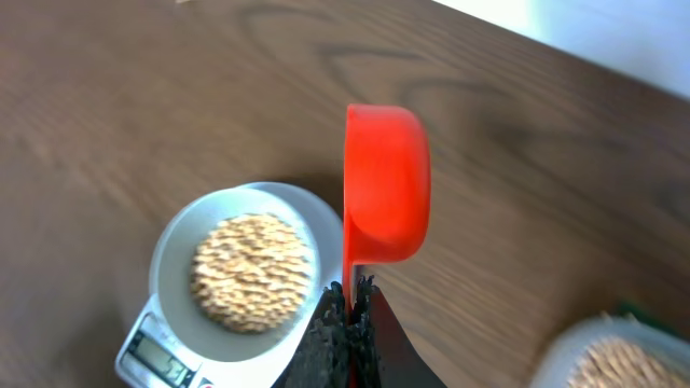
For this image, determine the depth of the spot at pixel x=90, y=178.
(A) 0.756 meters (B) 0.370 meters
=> (B)
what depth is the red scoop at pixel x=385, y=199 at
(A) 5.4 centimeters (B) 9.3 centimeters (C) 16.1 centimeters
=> (B)
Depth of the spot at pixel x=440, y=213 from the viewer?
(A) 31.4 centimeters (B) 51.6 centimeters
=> (A)
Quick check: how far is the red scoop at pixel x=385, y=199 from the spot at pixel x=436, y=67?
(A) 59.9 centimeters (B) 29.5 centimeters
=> (B)
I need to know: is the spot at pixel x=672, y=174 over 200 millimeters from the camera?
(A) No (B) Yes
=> (B)
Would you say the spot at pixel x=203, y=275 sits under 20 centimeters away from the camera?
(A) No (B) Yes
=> (A)
